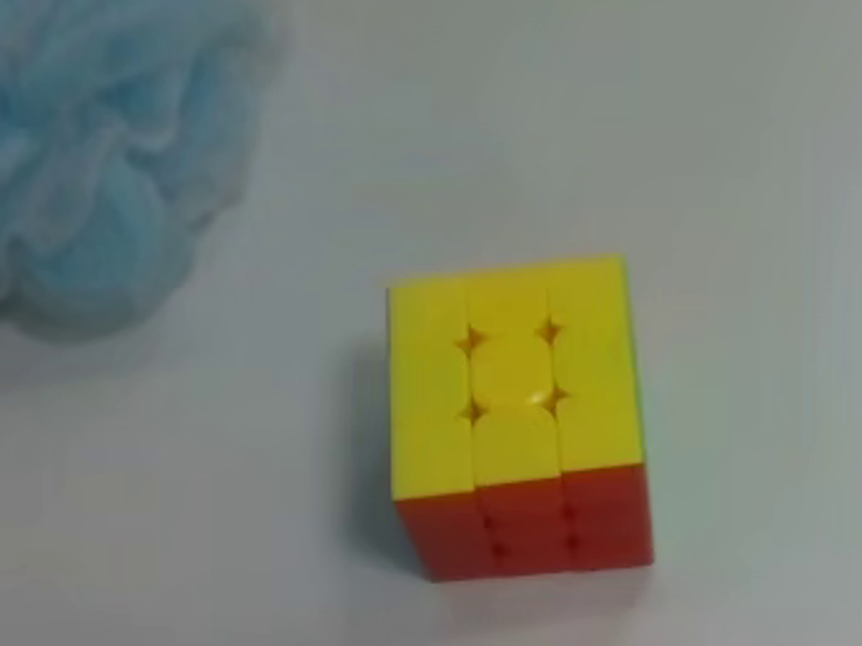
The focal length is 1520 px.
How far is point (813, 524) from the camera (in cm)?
30.5
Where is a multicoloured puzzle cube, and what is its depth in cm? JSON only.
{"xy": [517, 399], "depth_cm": 27.3}
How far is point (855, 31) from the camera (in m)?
0.378
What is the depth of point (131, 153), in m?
0.325
